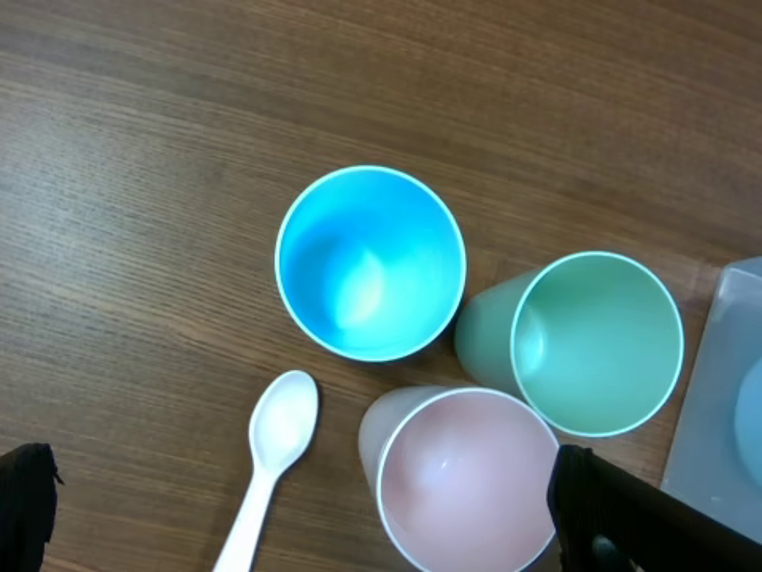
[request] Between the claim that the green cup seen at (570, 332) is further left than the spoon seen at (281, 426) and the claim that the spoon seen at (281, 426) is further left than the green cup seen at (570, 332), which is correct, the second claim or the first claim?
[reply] The second claim.
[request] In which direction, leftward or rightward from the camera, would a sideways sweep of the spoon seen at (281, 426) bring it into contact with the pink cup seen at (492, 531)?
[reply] Rightward.
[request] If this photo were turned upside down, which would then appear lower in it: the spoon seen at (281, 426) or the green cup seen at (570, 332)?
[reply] The green cup.
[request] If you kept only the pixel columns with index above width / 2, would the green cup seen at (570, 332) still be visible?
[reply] Yes.
